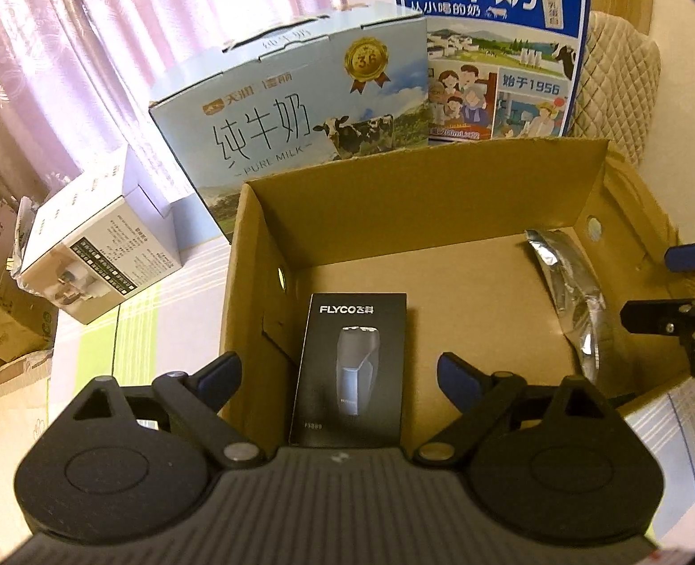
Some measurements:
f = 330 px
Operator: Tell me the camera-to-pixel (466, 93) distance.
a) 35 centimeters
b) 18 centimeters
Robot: a
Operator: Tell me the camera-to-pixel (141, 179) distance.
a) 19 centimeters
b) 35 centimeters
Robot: b
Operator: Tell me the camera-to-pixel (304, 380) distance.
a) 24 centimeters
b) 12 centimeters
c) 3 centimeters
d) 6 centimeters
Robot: a
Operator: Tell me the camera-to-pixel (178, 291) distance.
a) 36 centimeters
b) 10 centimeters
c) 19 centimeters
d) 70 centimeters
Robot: a
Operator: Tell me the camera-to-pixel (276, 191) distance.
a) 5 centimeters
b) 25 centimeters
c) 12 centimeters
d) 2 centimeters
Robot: b
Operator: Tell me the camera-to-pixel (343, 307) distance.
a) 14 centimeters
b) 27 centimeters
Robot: b
